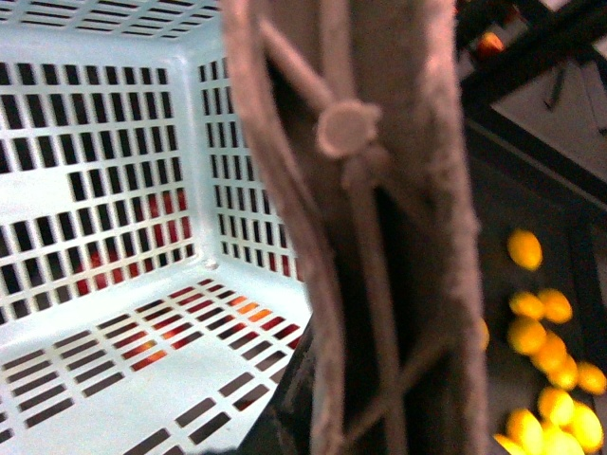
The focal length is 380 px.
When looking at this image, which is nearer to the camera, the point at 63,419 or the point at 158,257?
the point at 63,419

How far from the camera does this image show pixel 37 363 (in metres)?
0.256

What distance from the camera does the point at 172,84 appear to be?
0.296 meters

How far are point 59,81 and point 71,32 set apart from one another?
0.033 m

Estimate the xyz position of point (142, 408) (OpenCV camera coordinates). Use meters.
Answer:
(-0.096, 0.105, 0.225)

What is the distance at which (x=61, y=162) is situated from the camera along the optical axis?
0.850 feet

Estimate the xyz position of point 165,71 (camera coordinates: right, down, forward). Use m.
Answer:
(-0.107, -0.125, 0.292)

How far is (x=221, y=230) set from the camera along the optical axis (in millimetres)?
345

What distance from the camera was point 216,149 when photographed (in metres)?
0.313

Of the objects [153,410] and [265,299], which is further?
[265,299]

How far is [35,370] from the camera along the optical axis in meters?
0.275

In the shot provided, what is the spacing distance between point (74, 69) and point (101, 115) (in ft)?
0.110

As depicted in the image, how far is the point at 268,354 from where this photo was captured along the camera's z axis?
0.262 m

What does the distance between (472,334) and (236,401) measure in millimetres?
189

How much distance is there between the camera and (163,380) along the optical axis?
244mm

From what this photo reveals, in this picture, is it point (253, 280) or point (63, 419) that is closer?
point (63, 419)

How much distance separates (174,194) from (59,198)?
8.4 centimetres

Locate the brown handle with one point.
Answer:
[380, 191]
